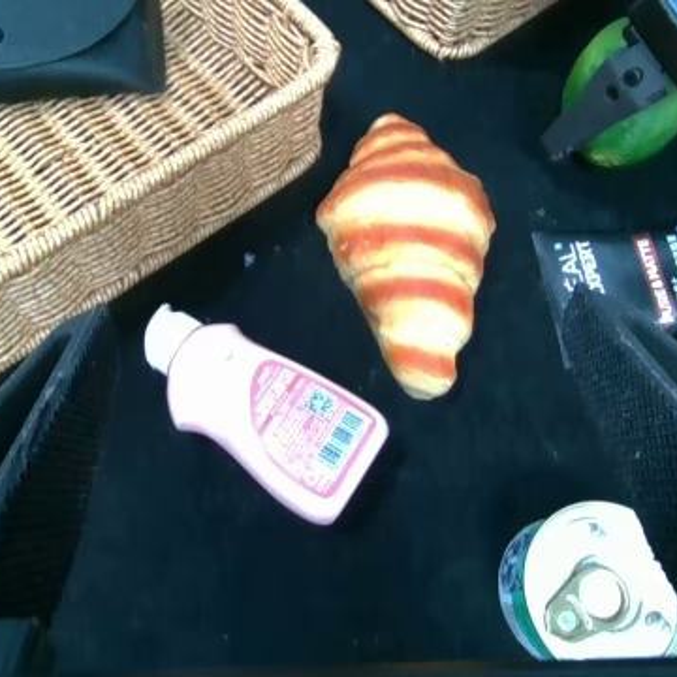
With the camera turned upside down around its lens axis, which side of the green lime would the croissant be on, right or left?
1) left
2) right
=> 2
Which direction, right or left, would the pink bottle near x=288, y=422 need to go to end up on the other side of the green lime as seen by the camera?
1) right
2) left
=> 1
If this image were shown on a transparent display and viewed from its back, is the pink bottle near x=288, y=422 to the left or right of the croissant?
1) right
2) left
=> 1
